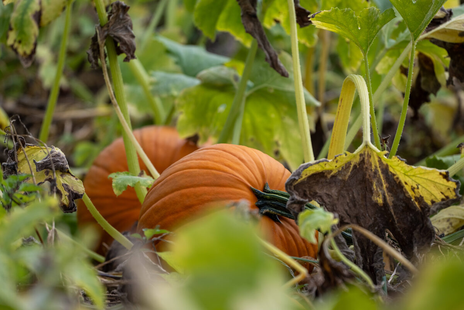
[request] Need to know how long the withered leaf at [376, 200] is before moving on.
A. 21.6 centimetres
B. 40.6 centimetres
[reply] A
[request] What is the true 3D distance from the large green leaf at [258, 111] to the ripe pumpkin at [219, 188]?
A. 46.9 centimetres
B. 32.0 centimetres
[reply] A
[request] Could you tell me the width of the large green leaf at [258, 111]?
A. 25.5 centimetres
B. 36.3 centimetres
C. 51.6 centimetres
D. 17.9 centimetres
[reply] A
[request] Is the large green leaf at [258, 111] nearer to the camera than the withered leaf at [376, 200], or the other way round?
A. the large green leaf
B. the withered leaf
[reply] B
